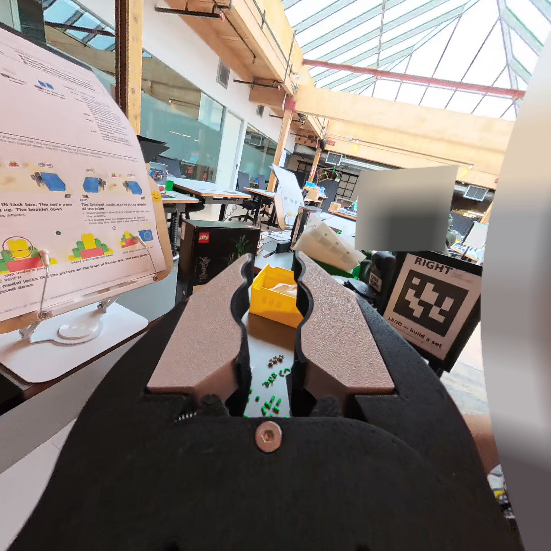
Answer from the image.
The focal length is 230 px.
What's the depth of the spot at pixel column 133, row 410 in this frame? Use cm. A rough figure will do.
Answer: approx. 6 cm
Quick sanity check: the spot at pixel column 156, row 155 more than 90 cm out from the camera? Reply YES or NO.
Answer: YES
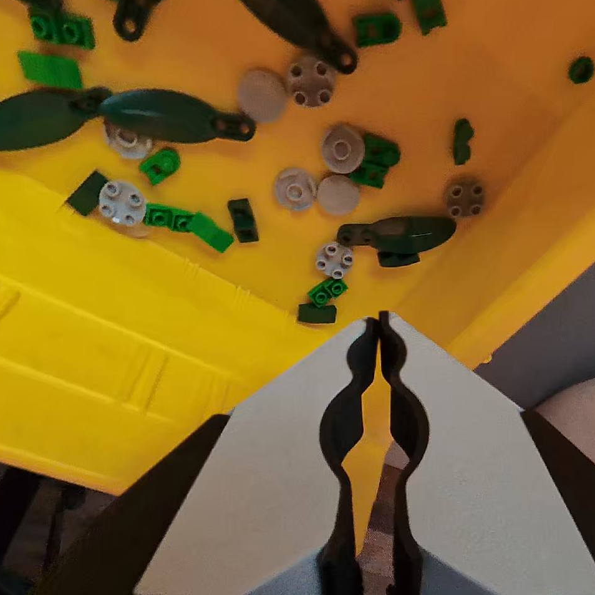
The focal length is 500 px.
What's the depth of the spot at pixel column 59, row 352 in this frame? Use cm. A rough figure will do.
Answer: approx. 17 cm
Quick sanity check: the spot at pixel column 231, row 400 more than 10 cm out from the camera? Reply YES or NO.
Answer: YES
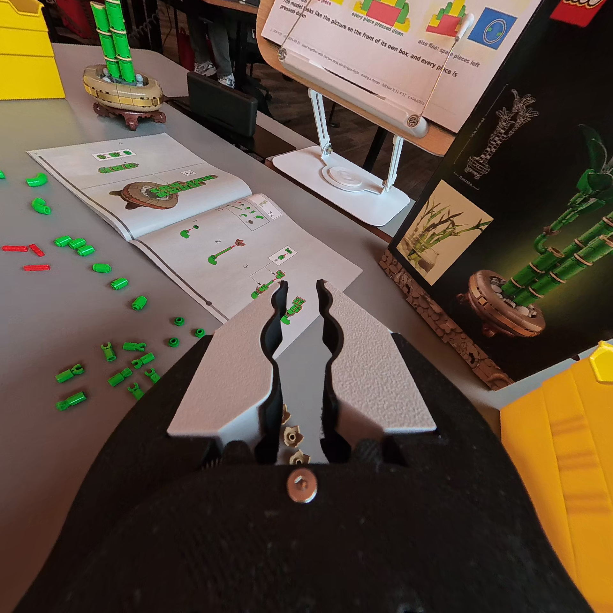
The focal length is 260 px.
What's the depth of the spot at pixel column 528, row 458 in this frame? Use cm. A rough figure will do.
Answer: approx. 19 cm
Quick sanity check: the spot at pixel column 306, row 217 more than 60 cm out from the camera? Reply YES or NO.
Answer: NO
